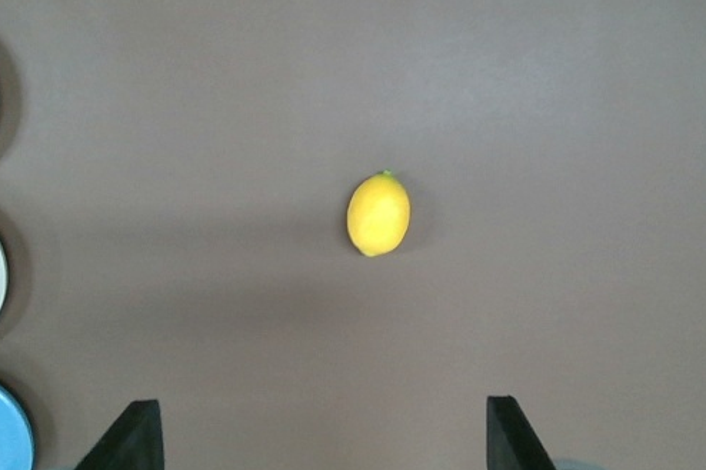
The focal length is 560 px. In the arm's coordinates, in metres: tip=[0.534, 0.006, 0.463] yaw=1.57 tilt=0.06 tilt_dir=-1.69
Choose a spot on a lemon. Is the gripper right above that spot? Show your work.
Lemon: pixel (379, 206)
Spot straight below the gripper: (372, 219)
Offset right in the image ≈ 0.007 m
Offset up in the image ≈ 0.014 m
Image right, in the arm's axes = (cos(yaw), sin(yaw)) = (cos(1.57), sin(1.57)) = (0.001, 1.000)
Image up, in the arm's axes = (-sin(yaw), cos(yaw)) = (-1.000, 0.001)
Move = offset right × image right + offset up × image up = 0.007 × (0.001, 1.000) + 0.014 × (-1.000, 0.001) = (-0.014, 0.007) m
Target = tip + move = (0.534, 0.006) + (-0.014, 0.007) = (0.520, 0.013) m
Length of the move = √((-0.014)² + 0.007²) = 0.016 m
Lined up (within 0.02 m)? 0.016 < 0.02, so yes
